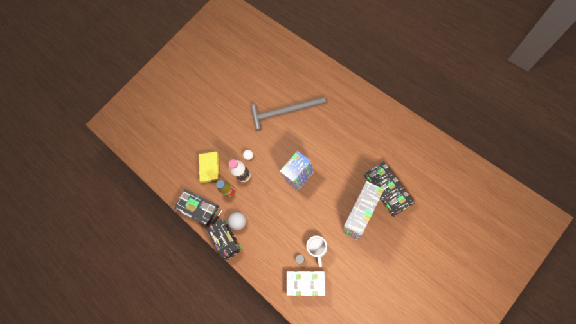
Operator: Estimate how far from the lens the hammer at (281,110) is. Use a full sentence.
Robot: The depth of the hammer at (281,110) is 146 centimetres.
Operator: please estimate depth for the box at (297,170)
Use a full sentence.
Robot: The image puts the box at (297,170) at a depth of 124 centimetres.
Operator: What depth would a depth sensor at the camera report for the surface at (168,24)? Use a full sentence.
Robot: The image puts the surface at (168,24) at a depth of 257 centimetres.
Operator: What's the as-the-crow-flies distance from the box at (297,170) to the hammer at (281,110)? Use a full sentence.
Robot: A straight line from the box at (297,170) to the hammer at (281,110) would be 33 centimetres long.
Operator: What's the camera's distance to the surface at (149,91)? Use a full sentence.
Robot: The surface at (149,91) has a depth from the camera of 160 centimetres.
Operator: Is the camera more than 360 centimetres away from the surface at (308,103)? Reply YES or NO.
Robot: NO.
